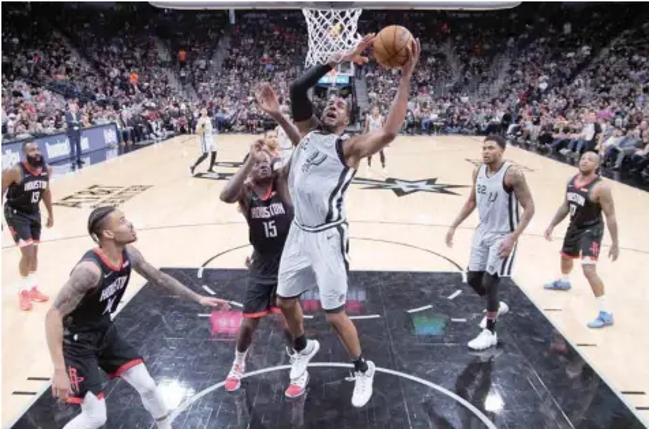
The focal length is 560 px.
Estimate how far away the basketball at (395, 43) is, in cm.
375.4
